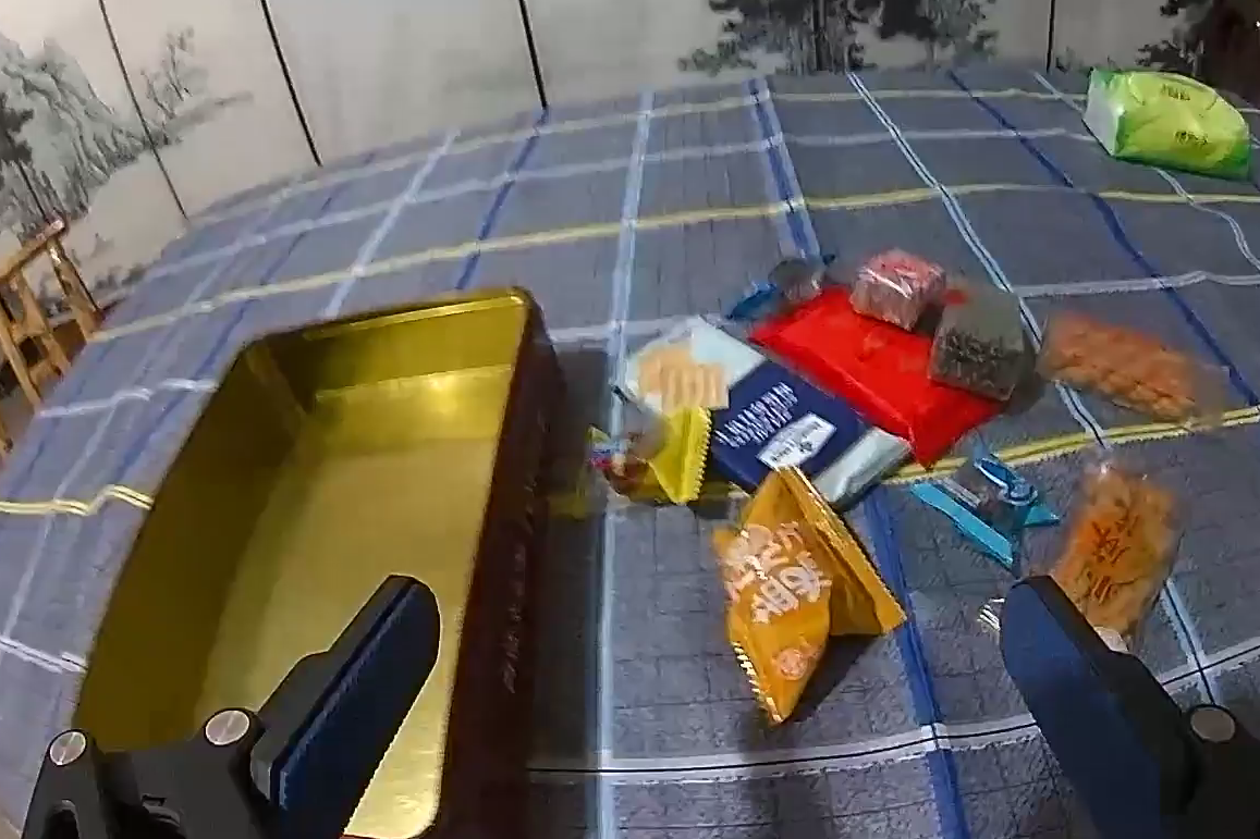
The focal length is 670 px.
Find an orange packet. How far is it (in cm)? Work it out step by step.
Position in the image: (799, 579)
Endpoints: (728, 636), (852, 534)
Span in pixels = sqrt((852 - 728)^2 + (636 - 534)^2) = 161 px
Physical span: about 4.9 cm
Distance = focal length * physical span / span in pixels = 670 * 4.9 / 161 = 20.4 cm
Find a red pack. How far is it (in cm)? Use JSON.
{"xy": [860, 358], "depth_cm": 28.8}
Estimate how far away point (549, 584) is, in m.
0.23
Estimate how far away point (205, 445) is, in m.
0.25
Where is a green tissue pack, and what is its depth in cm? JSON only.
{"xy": [1150, 118], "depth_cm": 42.1}
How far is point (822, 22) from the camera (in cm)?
102.5
